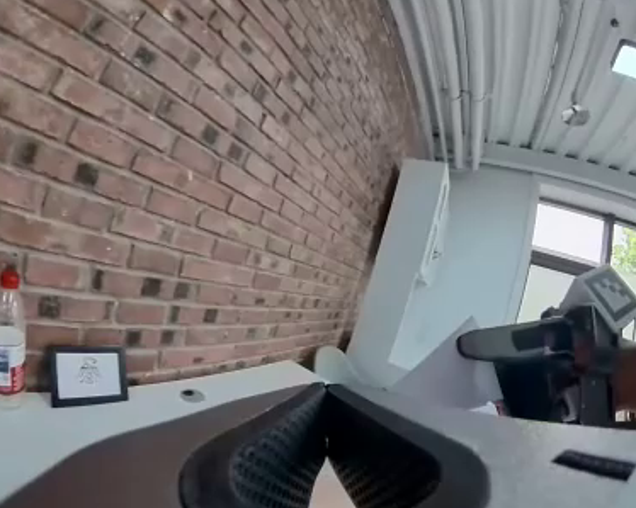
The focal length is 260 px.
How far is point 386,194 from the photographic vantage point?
5.021 feet

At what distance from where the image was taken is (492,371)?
205 millimetres

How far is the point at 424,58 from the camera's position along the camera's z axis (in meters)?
1.327

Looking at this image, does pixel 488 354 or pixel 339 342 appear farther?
pixel 339 342

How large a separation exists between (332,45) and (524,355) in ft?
3.346

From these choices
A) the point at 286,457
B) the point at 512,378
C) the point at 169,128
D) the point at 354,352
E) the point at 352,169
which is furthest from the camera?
the point at 354,352

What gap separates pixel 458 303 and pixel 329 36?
2349mm

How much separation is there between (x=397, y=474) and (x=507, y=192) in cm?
297.9

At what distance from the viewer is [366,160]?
1195 millimetres

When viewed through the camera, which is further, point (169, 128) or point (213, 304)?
point (213, 304)

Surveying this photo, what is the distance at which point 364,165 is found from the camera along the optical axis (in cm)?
119.0

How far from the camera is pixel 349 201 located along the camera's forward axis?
1.148m

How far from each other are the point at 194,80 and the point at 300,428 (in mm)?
612

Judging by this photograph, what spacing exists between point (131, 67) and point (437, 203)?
55.51 inches

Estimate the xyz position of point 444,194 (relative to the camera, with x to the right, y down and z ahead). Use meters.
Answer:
(0.793, -0.377, 1.496)

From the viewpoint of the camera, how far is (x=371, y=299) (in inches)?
55.35

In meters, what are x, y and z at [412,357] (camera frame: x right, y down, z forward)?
(0.753, 0.827, 1.889)

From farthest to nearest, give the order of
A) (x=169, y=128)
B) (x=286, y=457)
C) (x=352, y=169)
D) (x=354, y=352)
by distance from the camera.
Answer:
(x=354, y=352) > (x=352, y=169) > (x=169, y=128) > (x=286, y=457)

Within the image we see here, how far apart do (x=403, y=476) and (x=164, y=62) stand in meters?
0.628

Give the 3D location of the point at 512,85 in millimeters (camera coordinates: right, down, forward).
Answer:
(1563, -1372, 1563)

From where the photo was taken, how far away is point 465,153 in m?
2.215

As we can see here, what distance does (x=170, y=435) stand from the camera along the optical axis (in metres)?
0.059

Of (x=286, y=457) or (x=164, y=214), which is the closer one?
(x=286, y=457)
